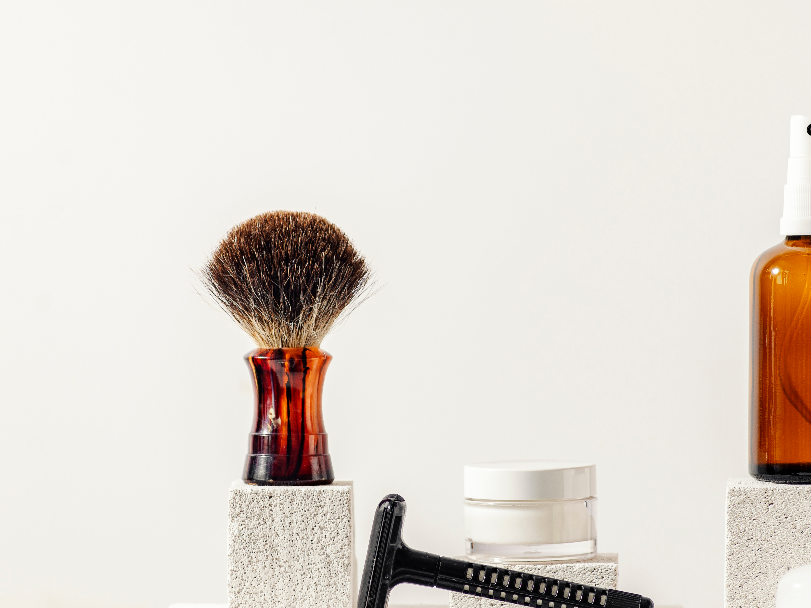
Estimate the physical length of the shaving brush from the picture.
Approximately 10.1 cm.

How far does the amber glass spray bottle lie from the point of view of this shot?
Approximately 71.5 cm.

